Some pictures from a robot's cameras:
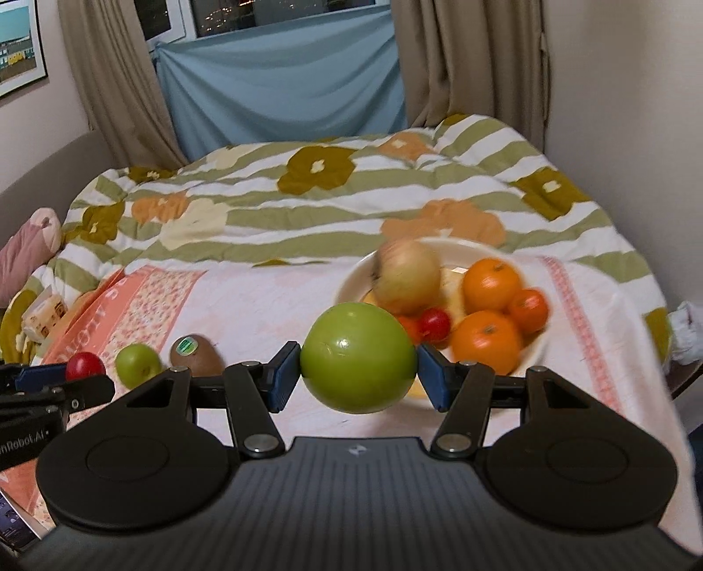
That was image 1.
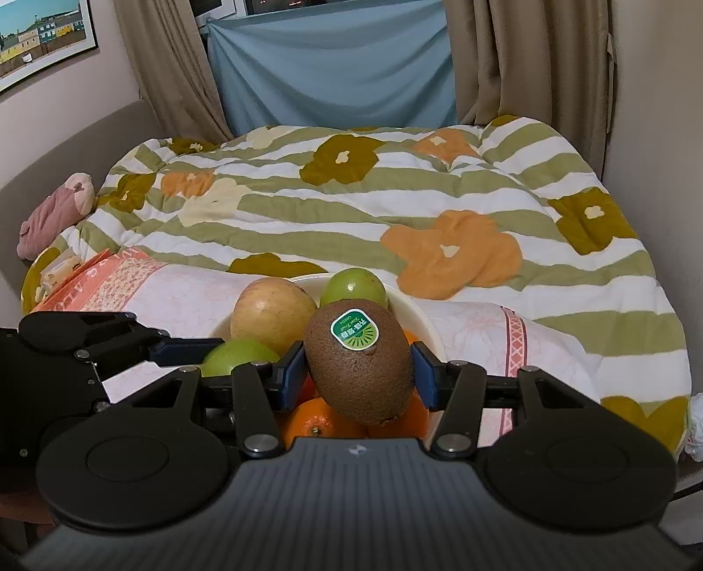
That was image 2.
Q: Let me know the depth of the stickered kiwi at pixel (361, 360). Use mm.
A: 121 mm
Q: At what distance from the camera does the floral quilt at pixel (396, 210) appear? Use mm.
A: 733 mm
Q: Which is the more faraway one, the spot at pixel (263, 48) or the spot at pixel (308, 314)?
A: The spot at pixel (263, 48)
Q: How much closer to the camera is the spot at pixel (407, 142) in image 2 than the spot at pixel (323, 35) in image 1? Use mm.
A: 180 mm
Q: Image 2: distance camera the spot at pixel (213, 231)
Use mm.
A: 831 mm
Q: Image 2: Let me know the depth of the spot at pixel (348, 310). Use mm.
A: 136 mm
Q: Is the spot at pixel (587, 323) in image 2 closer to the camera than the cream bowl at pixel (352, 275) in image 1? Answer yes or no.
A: No
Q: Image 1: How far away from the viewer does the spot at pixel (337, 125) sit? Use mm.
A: 1439 mm
